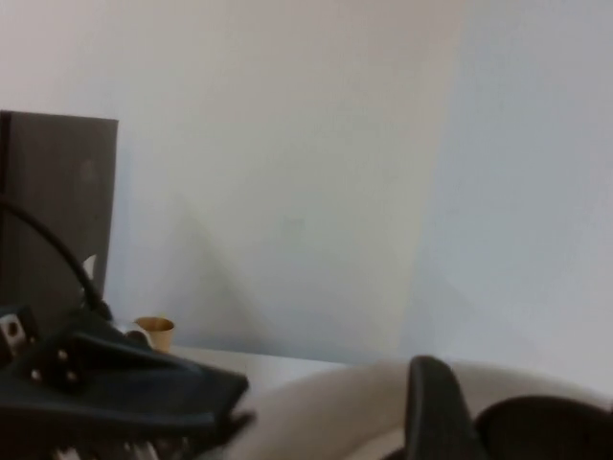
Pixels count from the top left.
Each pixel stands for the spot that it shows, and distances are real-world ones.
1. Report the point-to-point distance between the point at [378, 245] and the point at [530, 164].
It comes to 17.9 centimetres.
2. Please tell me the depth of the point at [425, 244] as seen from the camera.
That's 64.0 centimetres.
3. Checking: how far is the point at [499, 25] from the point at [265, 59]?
Roughly 23.9 centimetres.
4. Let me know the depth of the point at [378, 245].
The depth is 64.4 centimetres.
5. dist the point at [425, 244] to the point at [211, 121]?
About 27.0 centimetres, straight-line.
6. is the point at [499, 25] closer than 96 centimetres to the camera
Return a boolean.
true
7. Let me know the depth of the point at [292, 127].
Its depth is about 62.4 centimetres.
